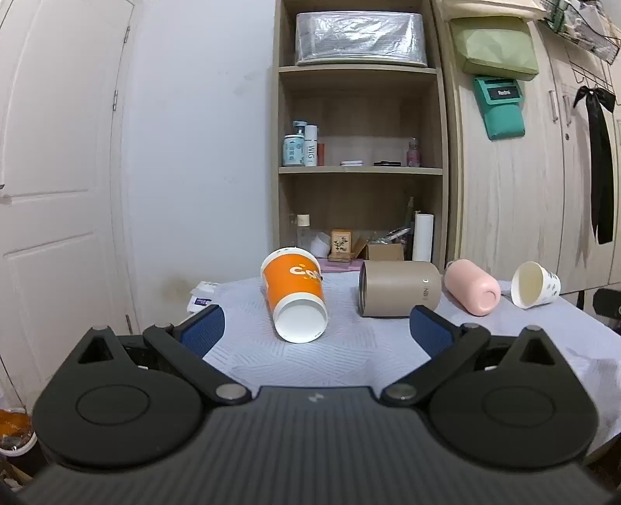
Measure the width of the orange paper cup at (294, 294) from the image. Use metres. About 0.067 metres
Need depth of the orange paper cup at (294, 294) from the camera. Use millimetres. About 308 millimetres
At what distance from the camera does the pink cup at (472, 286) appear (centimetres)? About 34.9 centimetres
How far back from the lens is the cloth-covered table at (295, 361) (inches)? About 10.6 inches
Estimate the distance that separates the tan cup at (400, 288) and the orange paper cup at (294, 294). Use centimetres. About 13.1 centimetres
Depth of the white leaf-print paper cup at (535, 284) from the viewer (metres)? About 0.338 metres
